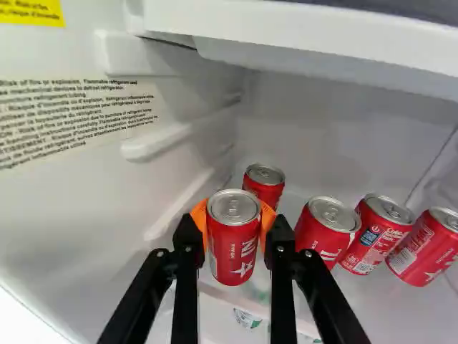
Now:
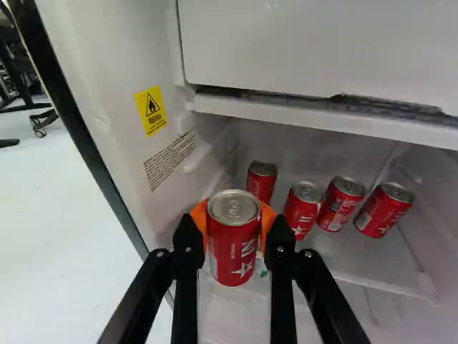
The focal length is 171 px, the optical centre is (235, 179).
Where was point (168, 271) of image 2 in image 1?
on the gripper
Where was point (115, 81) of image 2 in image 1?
out of view
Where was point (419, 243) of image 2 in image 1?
out of view
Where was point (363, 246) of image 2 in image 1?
[403, 299]
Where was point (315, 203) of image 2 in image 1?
[347, 233]
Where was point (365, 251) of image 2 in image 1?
[407, 308]
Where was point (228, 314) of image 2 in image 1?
out of view
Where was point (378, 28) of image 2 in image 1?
out of view
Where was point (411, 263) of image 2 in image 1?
out of view
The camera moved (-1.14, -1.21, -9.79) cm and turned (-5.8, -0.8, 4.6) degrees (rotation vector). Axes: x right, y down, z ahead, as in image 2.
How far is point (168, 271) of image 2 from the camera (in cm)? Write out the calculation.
Same point in image 1: it moves with the camera, so can't triangulate
Depth ~ 11.6 cm
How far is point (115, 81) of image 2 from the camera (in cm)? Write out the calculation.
Same point in image 1: out of view, so can't triangulate
Depth ~ 10.4 cm
